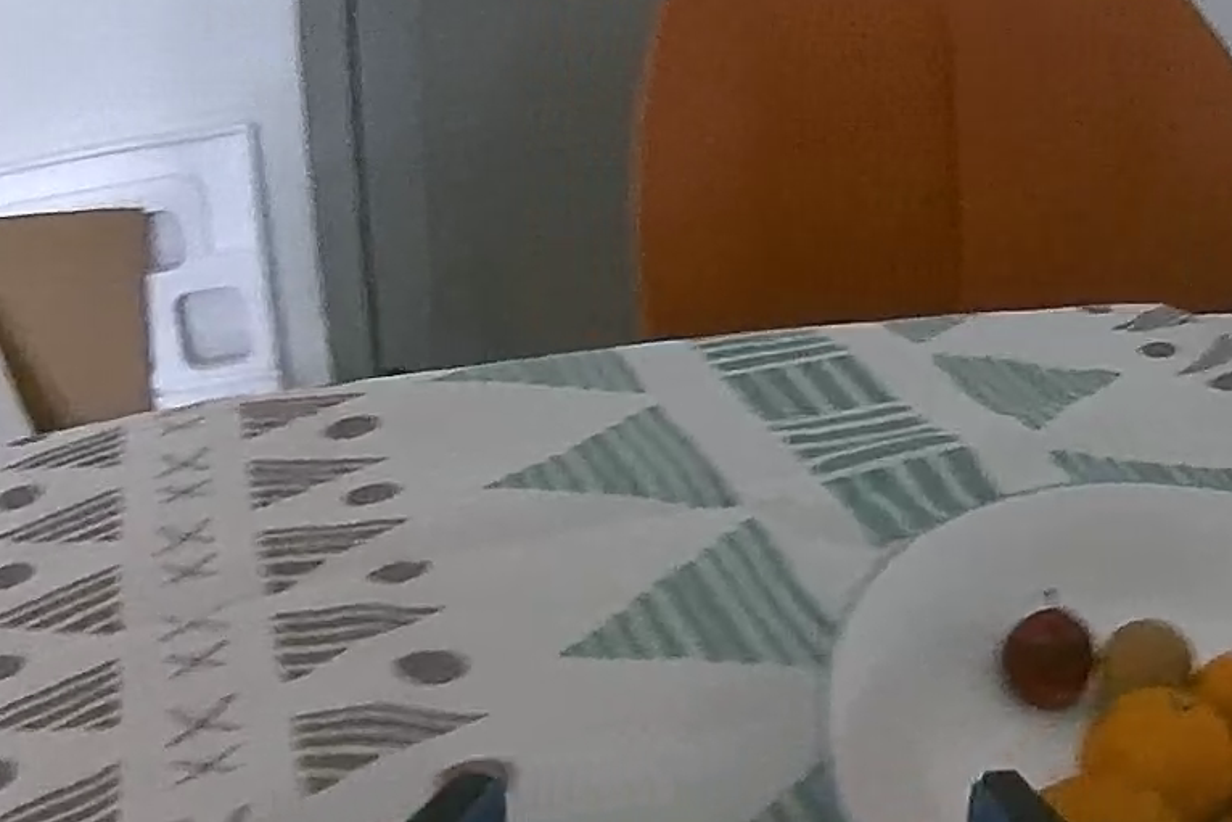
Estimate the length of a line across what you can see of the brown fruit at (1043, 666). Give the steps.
Actual size ≈ 2.6 cm
Edge pixels: (1018, 698), (1080, 620)
Size in pixels = sqrt((1080 - 1018)^2 + (698 - 620)^2) = 100 px
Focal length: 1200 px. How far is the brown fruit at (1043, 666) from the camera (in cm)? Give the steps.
Distance from the camera = focal length * actual size / size in pixels = 1200 * 2.6 / 100 = 31.2 cm
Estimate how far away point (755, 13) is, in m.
0.67
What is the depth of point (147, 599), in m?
0.33
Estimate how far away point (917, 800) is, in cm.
24.9
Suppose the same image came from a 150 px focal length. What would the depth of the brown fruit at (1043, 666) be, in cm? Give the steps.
Distance from the camera = focal length * actual size / size in pixels = 150 * 2.6 / 100 = 3.9 cm
